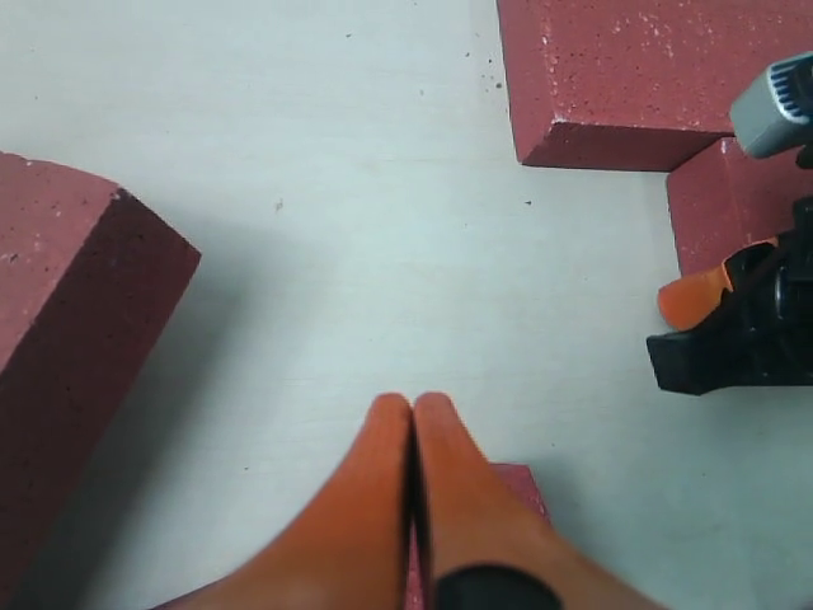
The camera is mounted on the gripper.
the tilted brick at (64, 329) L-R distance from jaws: Left: 10.4 cm
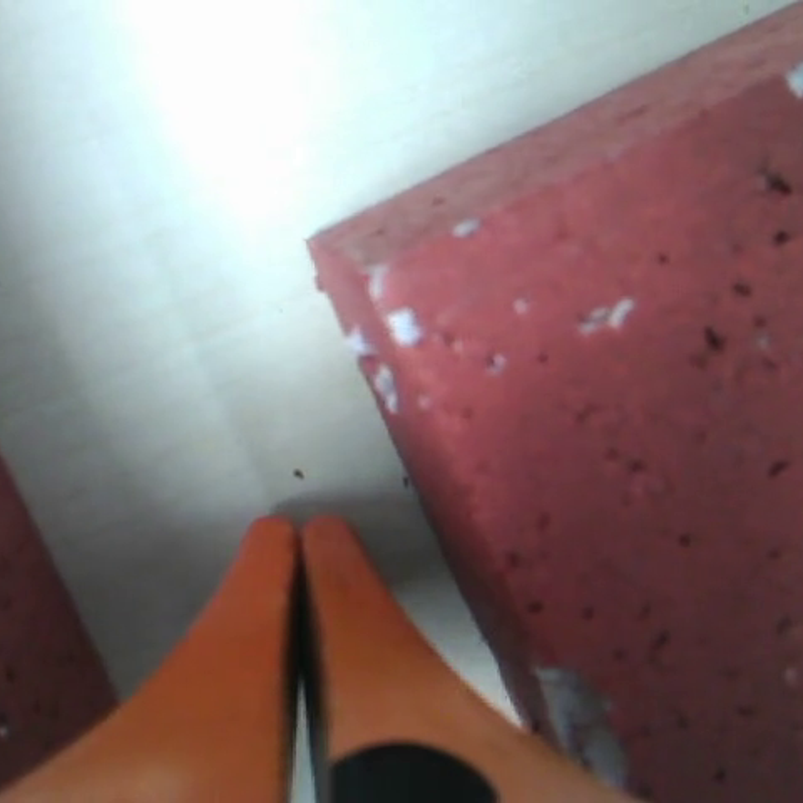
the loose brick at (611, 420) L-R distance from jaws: Right: 3.0 cm
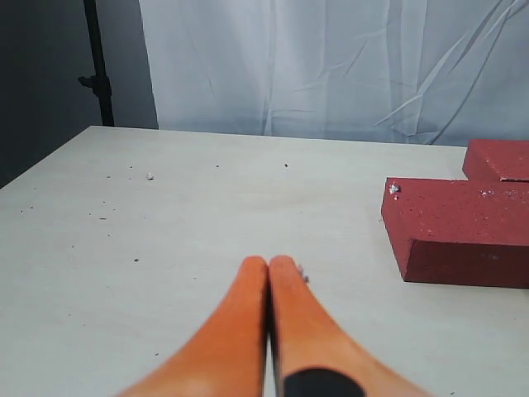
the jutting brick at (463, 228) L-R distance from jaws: Right: 18.7 cm
